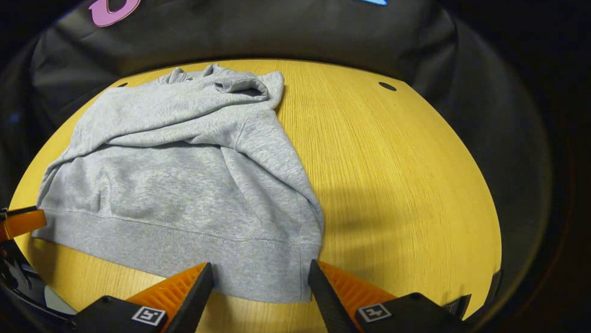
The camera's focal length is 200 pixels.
Prompt: Along the viewing direction, how far away is the spot at (x=200, y=268)? [metres]
Response: 0.111 meters.

Prompt: When you look at this photo, can you tell me which of the two, the spot at (x=349, y=134) or the spot at (x=131, y=216), is positioned farther away from the camera that took it?
Response: The spot at (x=349, y=134).

Prompt: Estimate the camera's range to the spot at (x=99, y=139). [metres]
Response: 0.179 meters.

Prompt: how far away is the spot at (x=234, y=184) from the camera in this shot
[metres]
Response: 0.179 meters.

Prompt: The spot at (x=196, y=272) closer than the spot at (x=284, y=57)?
Response: Yes.

